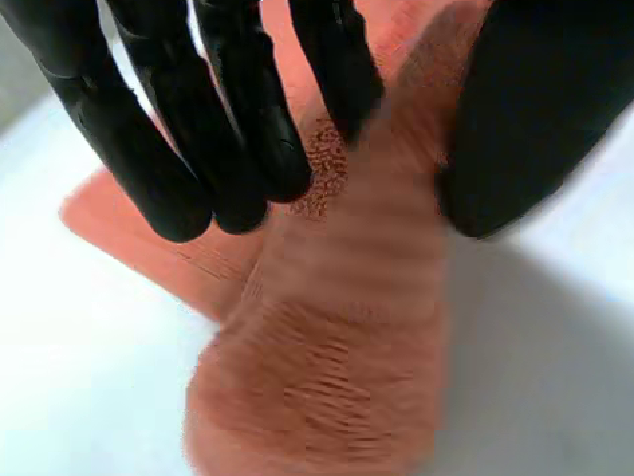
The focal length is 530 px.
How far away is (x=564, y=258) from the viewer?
141 mm

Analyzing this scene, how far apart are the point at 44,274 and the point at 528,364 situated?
268 millimetres

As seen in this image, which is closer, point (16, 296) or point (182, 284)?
point (182, 284)

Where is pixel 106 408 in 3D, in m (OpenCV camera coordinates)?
(-0.082, 0.067, 0.203)

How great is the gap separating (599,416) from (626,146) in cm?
8.0

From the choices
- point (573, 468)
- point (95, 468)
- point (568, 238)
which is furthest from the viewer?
point (95, 468)

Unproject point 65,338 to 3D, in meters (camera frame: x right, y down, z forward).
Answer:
(-0.120, 0.048, 0.247)

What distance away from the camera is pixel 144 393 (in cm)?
19.7

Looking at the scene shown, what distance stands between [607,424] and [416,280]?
0.168 feet

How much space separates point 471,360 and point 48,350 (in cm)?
20.3

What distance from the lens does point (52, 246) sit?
0.32m

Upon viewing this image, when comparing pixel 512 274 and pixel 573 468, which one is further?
pixel 512 274

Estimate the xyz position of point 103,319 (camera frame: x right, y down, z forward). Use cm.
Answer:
(-9.8, 3.8, 24.0)

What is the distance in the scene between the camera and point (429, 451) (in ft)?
0.42

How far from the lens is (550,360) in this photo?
0.419ft

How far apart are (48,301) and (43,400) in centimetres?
6.7

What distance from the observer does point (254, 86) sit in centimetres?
13.4

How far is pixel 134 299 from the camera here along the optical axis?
0.776 feet

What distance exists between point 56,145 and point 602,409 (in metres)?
0.44

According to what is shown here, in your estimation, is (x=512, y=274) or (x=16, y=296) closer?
(x=512, y=274)

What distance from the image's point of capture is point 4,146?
1.717 feet

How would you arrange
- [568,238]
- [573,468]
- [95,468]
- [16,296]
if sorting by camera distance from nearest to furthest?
1. [573,468]
2. [568,238]
3. [95,468]
4. [16,296]

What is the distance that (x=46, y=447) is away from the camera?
0.21 m
